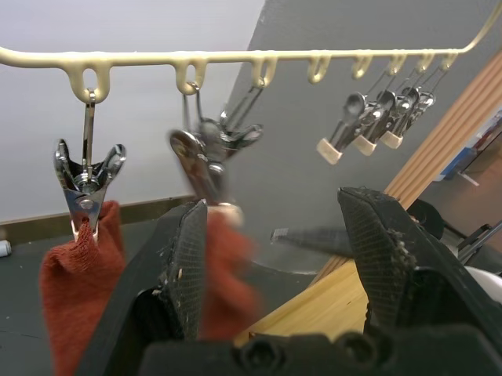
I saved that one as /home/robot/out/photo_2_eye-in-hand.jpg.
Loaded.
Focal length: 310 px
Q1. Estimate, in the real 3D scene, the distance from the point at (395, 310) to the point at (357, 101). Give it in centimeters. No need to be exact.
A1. 16 cm

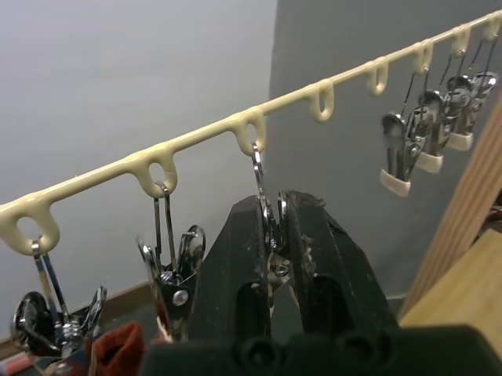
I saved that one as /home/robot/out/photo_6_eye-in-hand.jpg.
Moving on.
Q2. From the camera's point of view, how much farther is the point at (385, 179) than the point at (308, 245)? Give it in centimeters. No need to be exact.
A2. 11 cm

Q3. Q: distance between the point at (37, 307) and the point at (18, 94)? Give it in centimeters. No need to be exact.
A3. 68 cm

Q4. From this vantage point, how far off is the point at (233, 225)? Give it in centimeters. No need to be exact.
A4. 8 cm

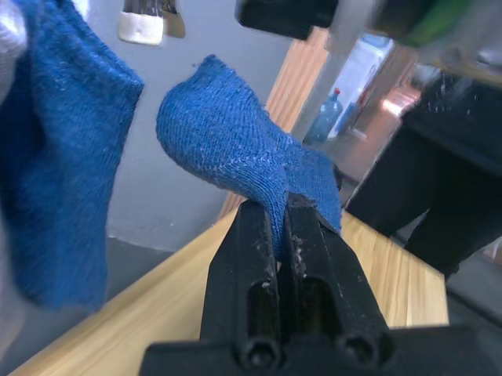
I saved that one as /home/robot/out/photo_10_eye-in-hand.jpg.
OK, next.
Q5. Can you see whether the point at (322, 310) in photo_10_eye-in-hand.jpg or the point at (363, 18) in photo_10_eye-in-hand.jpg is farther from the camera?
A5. the point at (363, 18) in photo_10_eye-in-hand.jpg

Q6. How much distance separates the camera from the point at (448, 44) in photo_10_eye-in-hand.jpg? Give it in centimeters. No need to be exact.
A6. 11 cm

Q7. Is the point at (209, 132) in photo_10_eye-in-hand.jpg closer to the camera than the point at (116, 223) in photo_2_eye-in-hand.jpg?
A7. yes

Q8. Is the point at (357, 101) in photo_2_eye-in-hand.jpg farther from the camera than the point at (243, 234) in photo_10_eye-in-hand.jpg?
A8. yes

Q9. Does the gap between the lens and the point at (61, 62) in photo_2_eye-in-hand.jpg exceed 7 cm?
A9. yes

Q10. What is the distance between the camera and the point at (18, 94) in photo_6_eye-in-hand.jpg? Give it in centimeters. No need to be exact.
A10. 62 cm

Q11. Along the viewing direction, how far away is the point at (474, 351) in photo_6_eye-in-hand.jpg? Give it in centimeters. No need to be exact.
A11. 5 cm

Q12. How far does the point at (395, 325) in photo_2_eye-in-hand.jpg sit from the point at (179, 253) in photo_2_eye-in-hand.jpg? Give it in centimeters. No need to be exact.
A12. 5 cm

